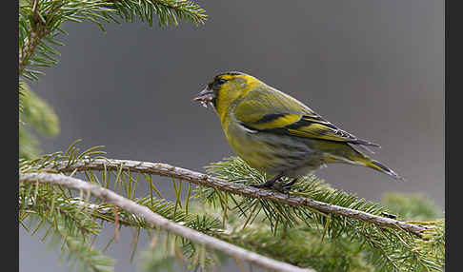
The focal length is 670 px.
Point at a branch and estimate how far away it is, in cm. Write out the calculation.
Position in the image: (236, 190)
Edges: (62, 165), (425, 227)
Size in pixels = √((425 - 62)² + (227 - 165)²) = 368 px
Physical size ≈ 16.9 cm
Depth = focal length × physical size / size in pixels = 670 × 16.9 / 368 = 30.8 cm
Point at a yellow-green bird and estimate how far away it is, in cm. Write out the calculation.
Position in the image: (281, 130)
Edges: (201, 92), (401, 178)
Size in pixels = √((401 - 201)² + (178 - 92)²) = 218 px
Physical size ≈ 12.5 cm
Depth = focal length × physical size / size in pixels = 670 × 12.5 / 218 = 38.4 cm
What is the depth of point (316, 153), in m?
0.38
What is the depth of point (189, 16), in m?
0.32
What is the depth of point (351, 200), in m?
0.32
